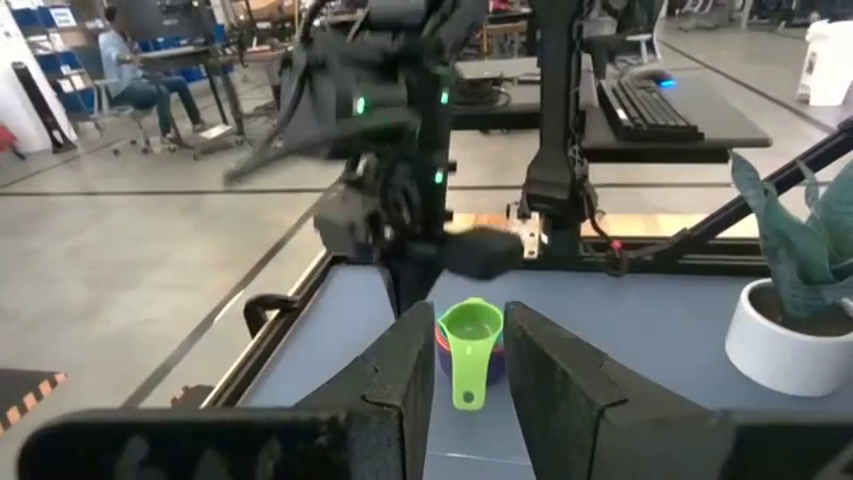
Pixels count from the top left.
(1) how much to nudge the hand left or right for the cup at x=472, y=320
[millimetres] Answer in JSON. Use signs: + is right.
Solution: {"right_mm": 36}
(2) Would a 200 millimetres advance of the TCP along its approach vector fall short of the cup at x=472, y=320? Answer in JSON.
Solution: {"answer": true}
